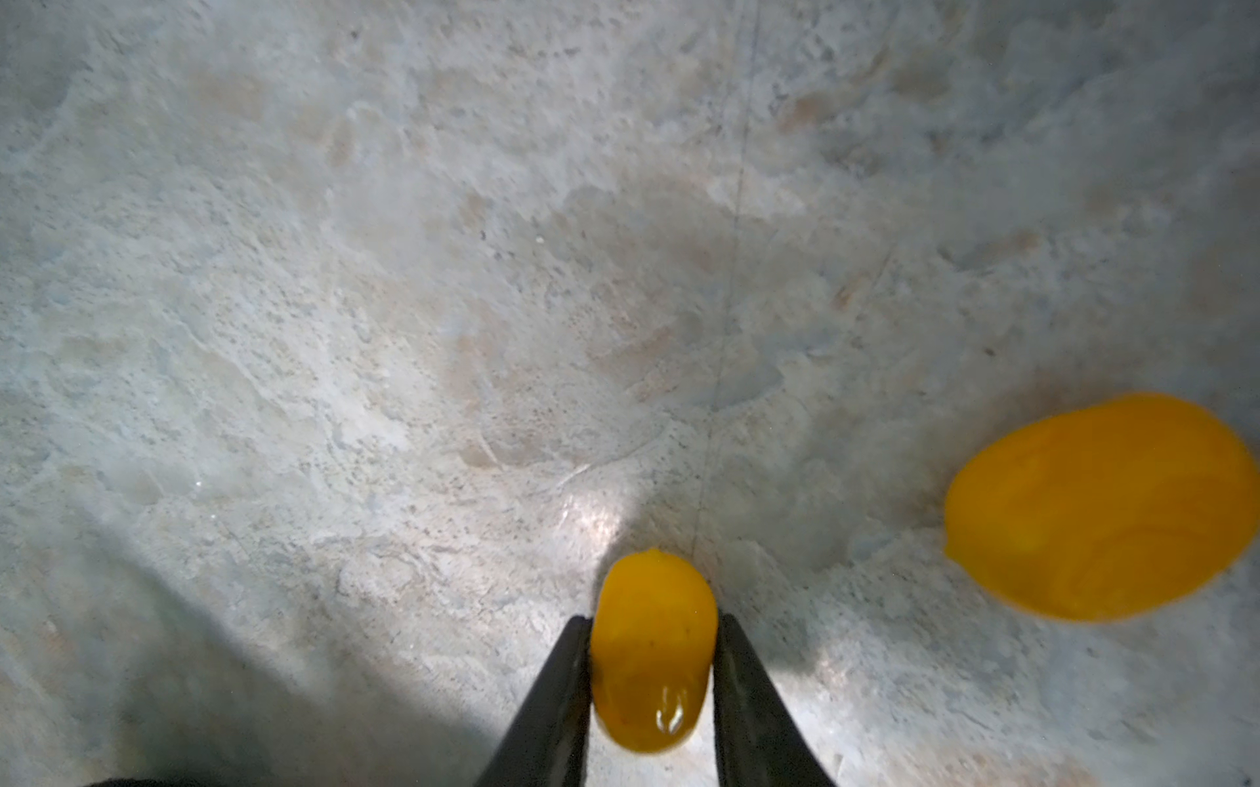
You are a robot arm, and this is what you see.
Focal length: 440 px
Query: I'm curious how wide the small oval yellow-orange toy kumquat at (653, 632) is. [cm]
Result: roughly 2.2 cm
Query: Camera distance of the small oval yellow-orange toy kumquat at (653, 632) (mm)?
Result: roughly 76 mm
